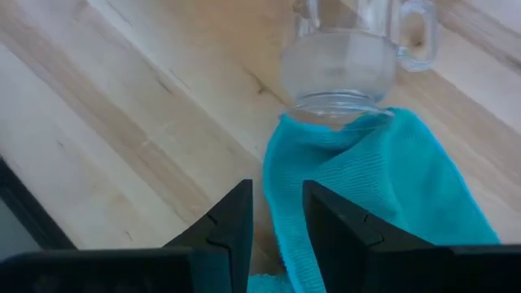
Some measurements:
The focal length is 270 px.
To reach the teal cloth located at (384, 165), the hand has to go right.
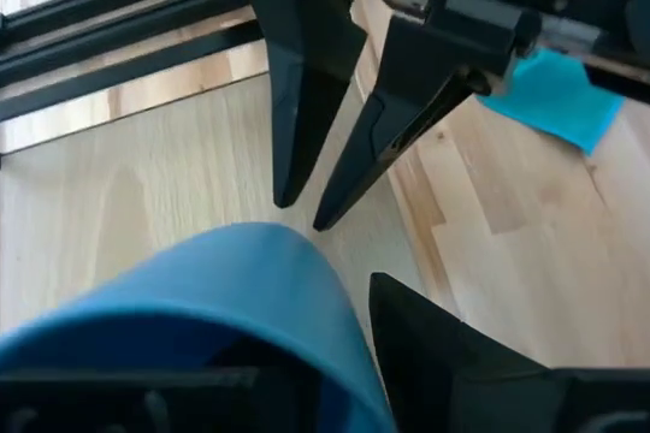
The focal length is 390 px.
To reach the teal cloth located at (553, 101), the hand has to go right.
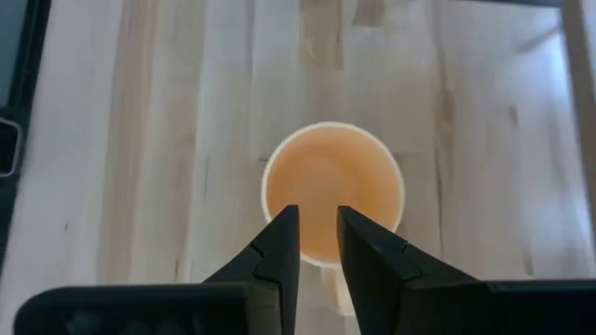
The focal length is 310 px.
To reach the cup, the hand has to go right.
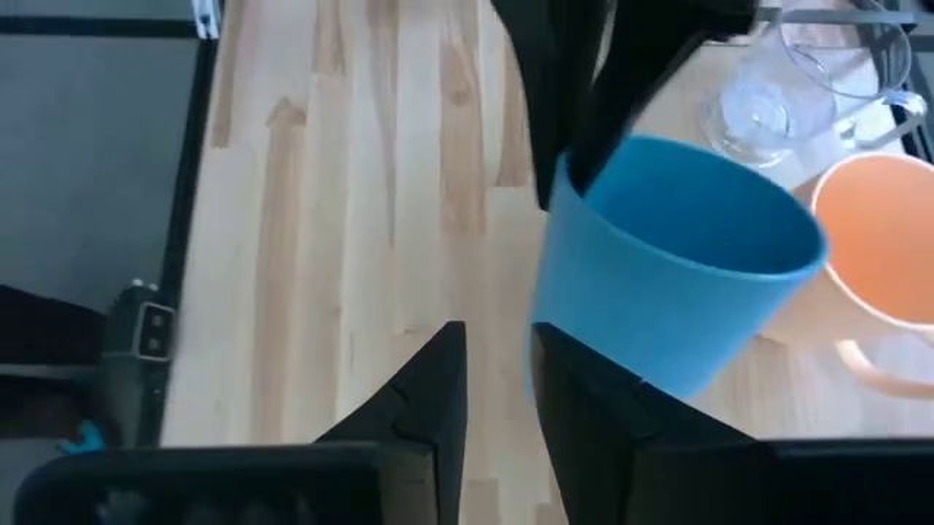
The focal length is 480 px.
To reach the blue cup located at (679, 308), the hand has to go right.
